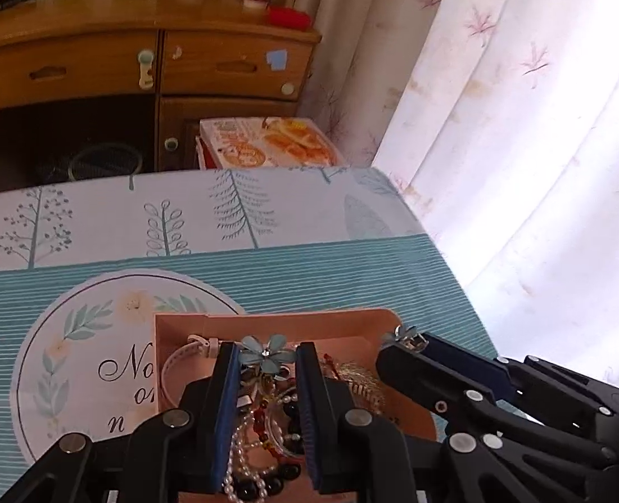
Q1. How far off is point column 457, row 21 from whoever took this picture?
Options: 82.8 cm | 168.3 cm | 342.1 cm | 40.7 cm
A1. 40.7 cm

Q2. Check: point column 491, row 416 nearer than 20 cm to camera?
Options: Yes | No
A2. Yes

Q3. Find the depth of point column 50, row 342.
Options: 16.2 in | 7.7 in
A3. 7.7 in

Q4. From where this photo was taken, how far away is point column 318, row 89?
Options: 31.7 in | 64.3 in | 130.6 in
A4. 31.7 in

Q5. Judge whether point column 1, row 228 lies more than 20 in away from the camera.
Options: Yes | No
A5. No

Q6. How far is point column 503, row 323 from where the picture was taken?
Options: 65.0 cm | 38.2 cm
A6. 38.2 cm

